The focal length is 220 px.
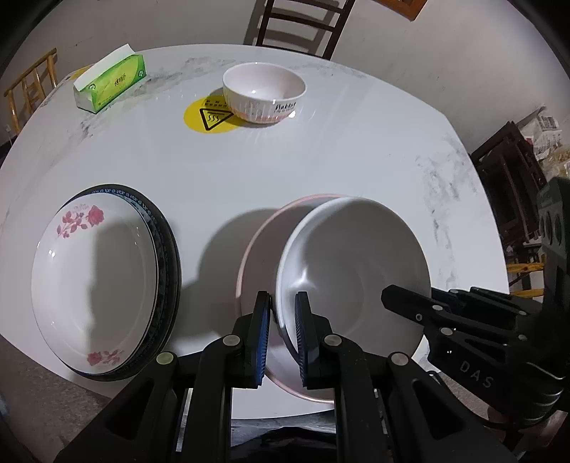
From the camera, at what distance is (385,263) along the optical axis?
0.152m

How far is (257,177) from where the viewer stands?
0.814 ft

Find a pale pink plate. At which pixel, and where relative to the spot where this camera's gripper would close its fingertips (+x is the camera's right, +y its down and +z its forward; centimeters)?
[260, 246], offset (-1.4, -3.2, 0.2)

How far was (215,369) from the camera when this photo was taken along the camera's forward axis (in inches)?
2.39

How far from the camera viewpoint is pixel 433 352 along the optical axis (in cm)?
8.0

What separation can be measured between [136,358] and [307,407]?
6.68 inches

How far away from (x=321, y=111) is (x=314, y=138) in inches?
3.18

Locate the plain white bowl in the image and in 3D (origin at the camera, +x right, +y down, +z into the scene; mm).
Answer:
[356,264], at (56, 17, 163)

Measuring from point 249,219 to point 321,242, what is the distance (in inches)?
3.94

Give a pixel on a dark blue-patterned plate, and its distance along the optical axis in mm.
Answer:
(167,249), 172 mm

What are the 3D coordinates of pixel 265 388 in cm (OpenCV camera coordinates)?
(-1.8, 14.1, 17.6)

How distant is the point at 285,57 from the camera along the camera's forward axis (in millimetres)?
385

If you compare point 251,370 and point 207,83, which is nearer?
point 251,370

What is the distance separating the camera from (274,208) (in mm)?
240

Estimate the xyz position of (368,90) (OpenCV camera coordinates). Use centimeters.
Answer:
(20.4, -36.5, 40.8)

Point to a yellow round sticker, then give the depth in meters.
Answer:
(207, 119), 0.264 meters

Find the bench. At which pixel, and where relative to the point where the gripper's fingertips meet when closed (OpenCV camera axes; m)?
[321,171], offset (0.049, -0.127, 0.143)

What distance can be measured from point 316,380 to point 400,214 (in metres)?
0.286

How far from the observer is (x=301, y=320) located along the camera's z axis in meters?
0.093

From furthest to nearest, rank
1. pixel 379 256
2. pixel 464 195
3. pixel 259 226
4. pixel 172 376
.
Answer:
pixel 464 195 → pixel 259 226 → pixel 379 256 → pixel 172 376

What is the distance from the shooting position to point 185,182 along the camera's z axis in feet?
0.741

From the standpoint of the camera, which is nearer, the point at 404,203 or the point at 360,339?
the point at 360,339
